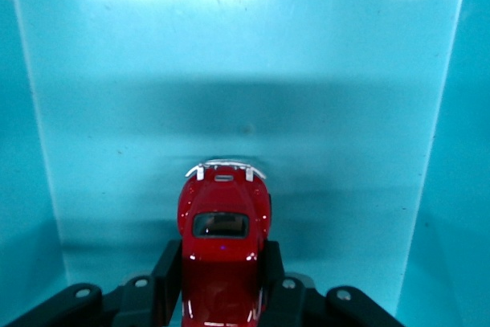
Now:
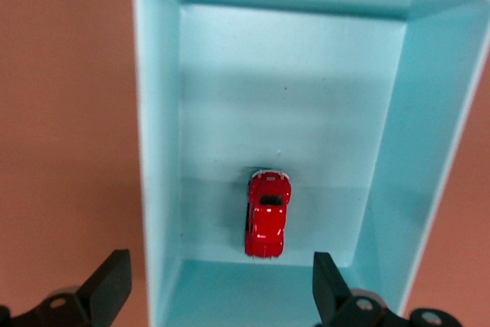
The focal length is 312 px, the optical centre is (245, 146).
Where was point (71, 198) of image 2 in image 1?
out of view
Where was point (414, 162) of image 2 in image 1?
out of view
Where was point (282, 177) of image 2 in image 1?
[249, 176]
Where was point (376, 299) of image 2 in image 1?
on the gripper
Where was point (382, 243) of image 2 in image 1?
[474, 301]
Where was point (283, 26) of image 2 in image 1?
out of view
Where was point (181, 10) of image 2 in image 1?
out of view
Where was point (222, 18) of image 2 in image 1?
out of view
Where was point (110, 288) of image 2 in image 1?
on the gripper
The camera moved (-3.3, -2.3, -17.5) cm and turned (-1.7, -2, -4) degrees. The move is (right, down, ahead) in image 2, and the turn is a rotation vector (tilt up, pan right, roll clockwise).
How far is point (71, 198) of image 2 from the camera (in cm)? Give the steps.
In image 1: out of view, so can't triangulate
Depth ≈ 35.6 cm
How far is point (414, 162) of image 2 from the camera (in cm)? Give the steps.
In image 1: out of view, so can't triangulate
Depth ≈ 28.0 cm
